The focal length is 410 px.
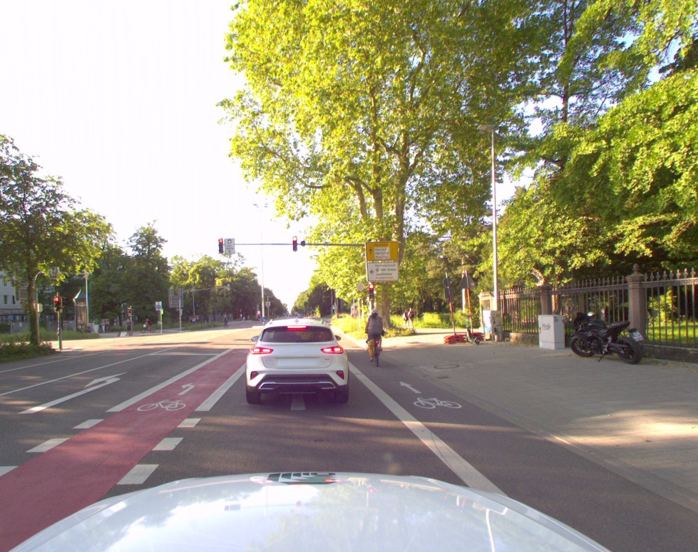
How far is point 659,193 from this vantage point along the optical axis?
9410 millimetres

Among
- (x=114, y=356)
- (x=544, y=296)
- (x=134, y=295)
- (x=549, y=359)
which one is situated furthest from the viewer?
(x=134, y=295)

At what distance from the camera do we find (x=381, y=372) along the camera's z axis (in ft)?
36.8

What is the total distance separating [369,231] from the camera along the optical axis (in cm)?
2448

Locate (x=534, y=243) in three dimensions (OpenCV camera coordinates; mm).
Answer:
(7340, -1188, 18112)

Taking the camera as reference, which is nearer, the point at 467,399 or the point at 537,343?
the point at 467,399

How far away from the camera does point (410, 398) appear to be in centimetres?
777

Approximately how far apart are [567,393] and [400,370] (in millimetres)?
4647

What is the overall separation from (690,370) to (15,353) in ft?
77.0

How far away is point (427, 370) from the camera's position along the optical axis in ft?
37.8

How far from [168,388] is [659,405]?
8618 millimetres

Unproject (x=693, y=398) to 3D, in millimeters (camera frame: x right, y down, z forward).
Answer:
(5095, 1846, 6824)

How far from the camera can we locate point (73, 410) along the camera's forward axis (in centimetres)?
626

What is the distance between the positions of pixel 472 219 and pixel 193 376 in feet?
65.4

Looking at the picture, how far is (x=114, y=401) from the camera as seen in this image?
7059 mm

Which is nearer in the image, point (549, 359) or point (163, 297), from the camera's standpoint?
point (549, 359)

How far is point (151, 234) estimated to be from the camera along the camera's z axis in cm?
6077

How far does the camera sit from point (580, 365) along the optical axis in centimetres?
1010

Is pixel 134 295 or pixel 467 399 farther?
pixel 134 295

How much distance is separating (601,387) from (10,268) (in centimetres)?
2625

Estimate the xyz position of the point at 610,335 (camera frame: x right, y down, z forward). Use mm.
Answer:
(5884, 1384, 10268)

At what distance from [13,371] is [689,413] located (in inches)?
644

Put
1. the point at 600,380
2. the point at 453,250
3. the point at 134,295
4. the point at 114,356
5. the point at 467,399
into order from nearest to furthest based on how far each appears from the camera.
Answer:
the point at 467,399 < the point at 600,380 < the point at 114,356 < the point at 134,295 < the point at 453,250
